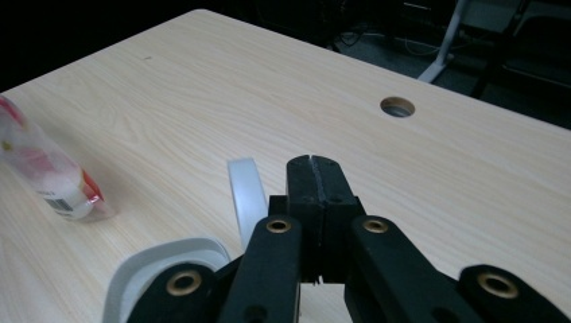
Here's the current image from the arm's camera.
Report the depth value at the pouch at [47, 176].
Somewhere near 25.5 centimetres.
Report the depth value at the spot at [560, 141].
Somewhere near 36.9 centimetres.
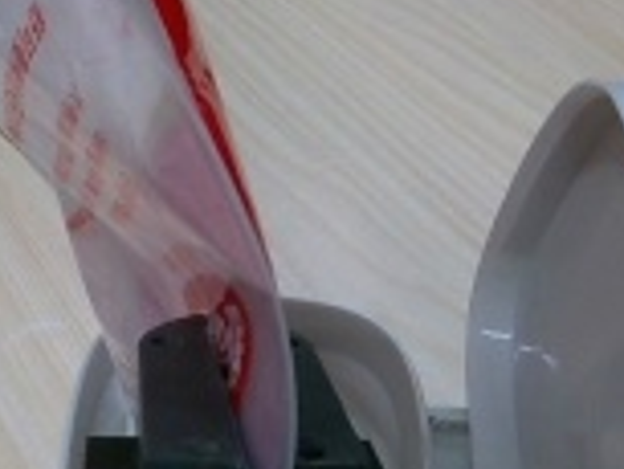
Report the depth value at the spot at [589, 311].
Somewhere near 15.0 centimetres.
Report the depth value at the packet at [95, 108].
Somewhere near 10.9 centimetres.
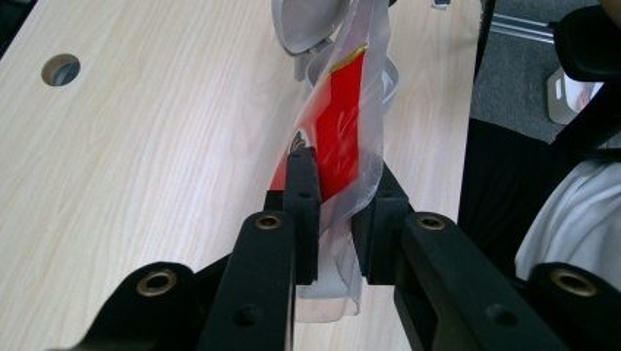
Report the depth value at the spot at [59, 269].
Somewhere near 33.1 centimetres.
Report the depth value at the spot at [475, 89].
Somewhere near 107.1 centimetres.
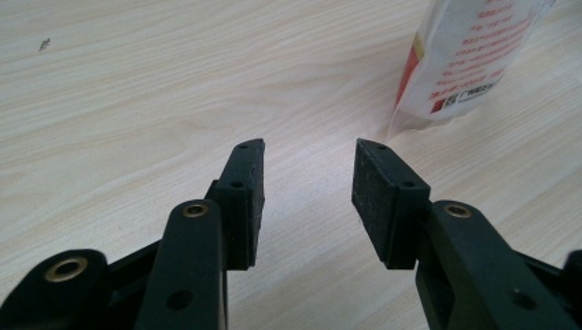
Report the depth value at the pouch at [474, 55].
Somewhere near 13.7 centimetres.
Report the depth value at the spot at [405, 157].
Somewhere near 17.5 centimetres.
